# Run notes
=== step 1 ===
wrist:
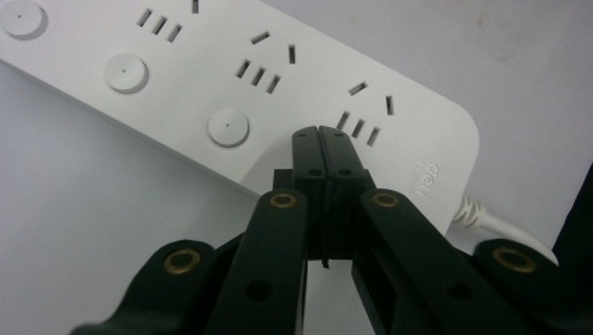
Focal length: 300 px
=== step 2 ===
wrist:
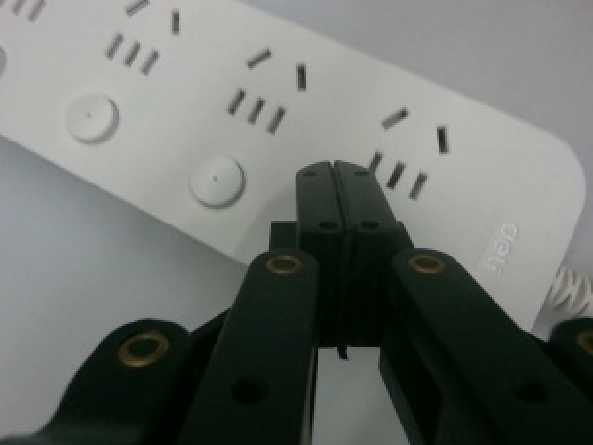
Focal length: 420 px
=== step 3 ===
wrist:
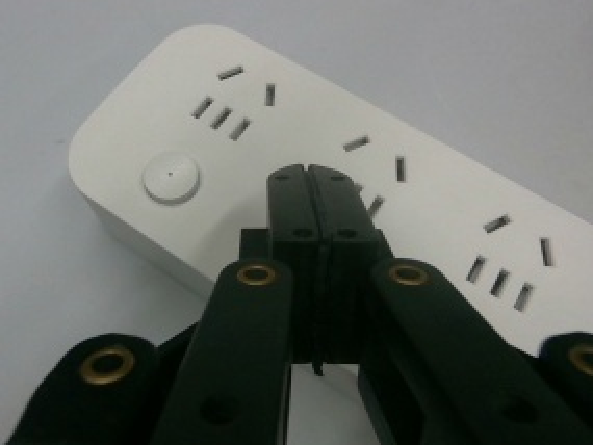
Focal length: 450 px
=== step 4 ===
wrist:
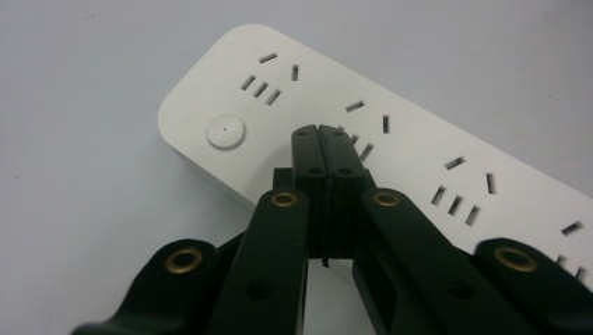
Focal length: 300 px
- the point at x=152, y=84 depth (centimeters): 16.0
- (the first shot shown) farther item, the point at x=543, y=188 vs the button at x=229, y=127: point at x=543, y=188
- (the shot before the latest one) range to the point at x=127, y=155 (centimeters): 11.8
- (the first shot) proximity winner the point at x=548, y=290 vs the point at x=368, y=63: point at x=548, y=290
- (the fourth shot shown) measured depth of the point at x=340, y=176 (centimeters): 7.9
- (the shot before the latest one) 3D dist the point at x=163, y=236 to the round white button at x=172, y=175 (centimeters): 1.6
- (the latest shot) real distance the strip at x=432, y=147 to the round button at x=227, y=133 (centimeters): 7.6
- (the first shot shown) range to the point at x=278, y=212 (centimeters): 7.1
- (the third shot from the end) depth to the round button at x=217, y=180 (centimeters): 11.4
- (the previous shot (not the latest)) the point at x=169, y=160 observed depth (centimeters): 11.7
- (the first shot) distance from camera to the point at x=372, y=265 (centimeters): 7.2
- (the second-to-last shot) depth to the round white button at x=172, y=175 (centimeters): 11.5
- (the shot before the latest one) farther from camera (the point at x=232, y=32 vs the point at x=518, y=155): point at x=518, y=155
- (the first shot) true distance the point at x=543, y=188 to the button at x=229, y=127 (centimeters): 15.3
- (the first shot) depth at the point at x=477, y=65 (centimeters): 15.6
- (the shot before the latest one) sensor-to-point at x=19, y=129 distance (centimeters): 15.2
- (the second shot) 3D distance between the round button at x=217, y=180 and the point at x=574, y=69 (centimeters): 12.7
